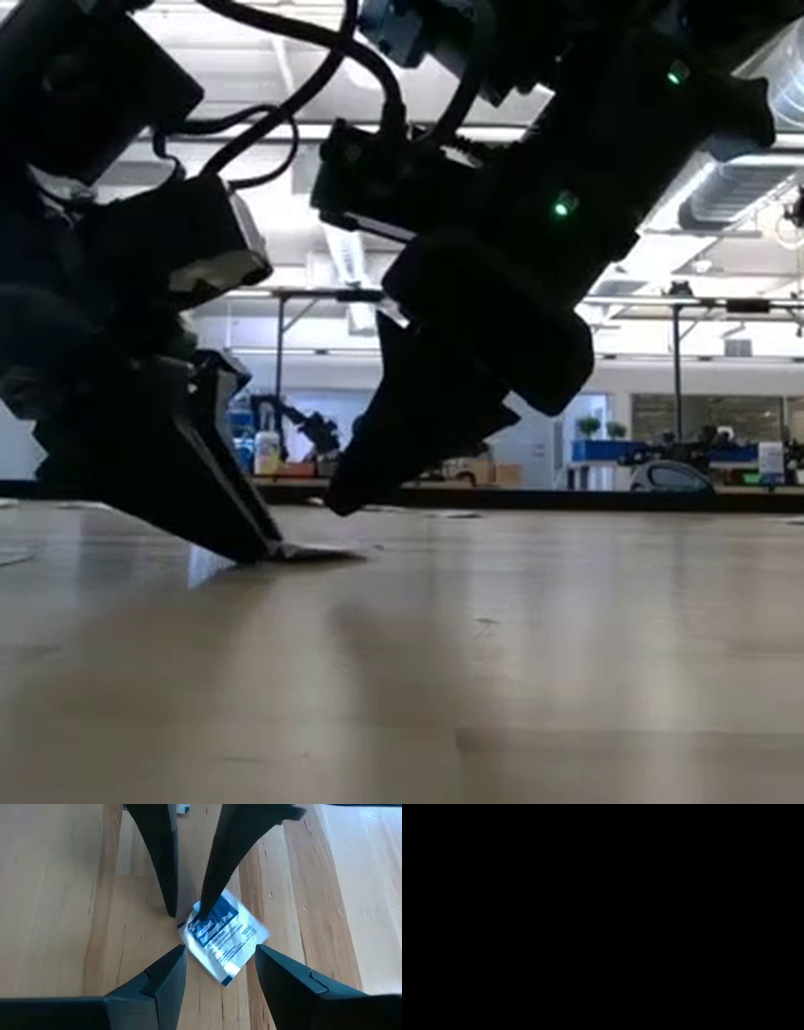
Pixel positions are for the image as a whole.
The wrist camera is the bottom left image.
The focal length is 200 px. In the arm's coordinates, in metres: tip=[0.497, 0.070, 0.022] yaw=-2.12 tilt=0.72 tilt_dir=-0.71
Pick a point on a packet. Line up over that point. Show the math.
Packet: at (229, 938)
Where the gripper would land: (215, 958)
Error right in the image ≈ 0.009 m
Error up in the image ≈ 0.014 m
Image right, in the arm's axes = (cos(yaw), sin(yaw)) = (cos(-2.12), sin(-2.12)) = (-0.522, -0.853)
Image up, in the arm's axes = (-sin(yaw), cos(yaw)) = (0.853, -0.522)
Move = error right × image right + error up × image up = 0.009 × (-0.522, -0.853) + 0.014 × (0.853, -0.522) = (0.007, -0.015) m
New position = tip + move = (0.497, 0.070) + (0.007, -0.015) = (0.504, 0.055) m
Length of the move = √(0.007² + (-0.015)²) = 0.017 m
Lined up to begin with (within 0.02 m)? 0.017 < 0.02, so yes
